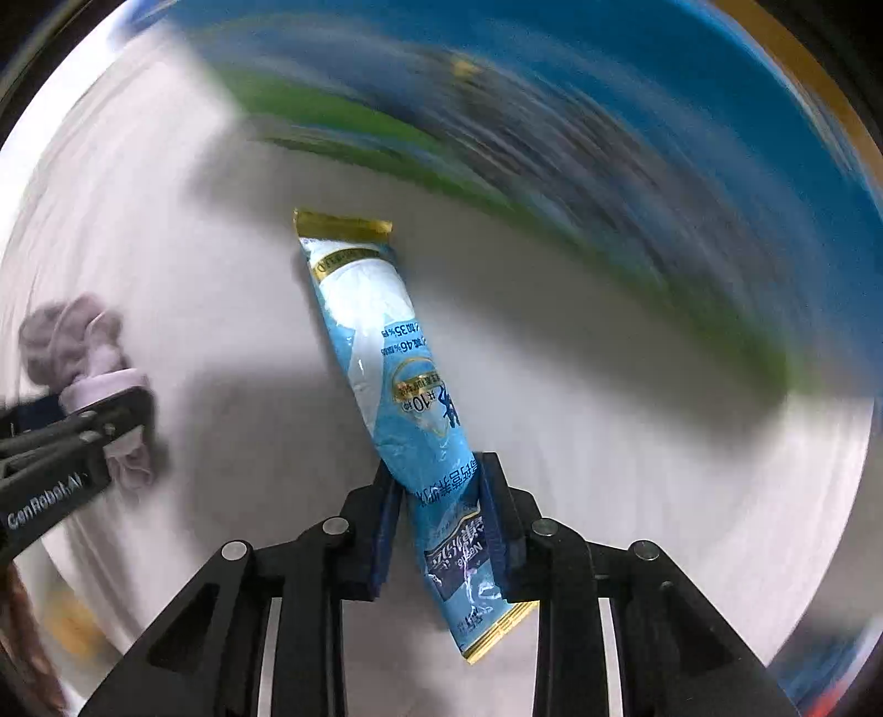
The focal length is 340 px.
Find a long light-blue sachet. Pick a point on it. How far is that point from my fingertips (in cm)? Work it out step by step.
Where the fingertips would meet: at (440, 471), depth ≈ 12.9 cm
Long light-blue sachet: at (387, 359), depth ≈ 10.8 cm
Forward = object depth − fingertip depth = 10.8 − 12.9 = -2.1 cm
Right of the fingertips ≈ -1.7 cm
Down from the fingertips ≈ -4.2 cm
Straight-line distance = √(forward² + right² + down²) = √((-2.1)² + (-1.7)² + (-4.2)²) = 5.0 cm
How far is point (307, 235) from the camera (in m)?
0.124
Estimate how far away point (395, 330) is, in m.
0.112
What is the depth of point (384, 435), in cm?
10.4
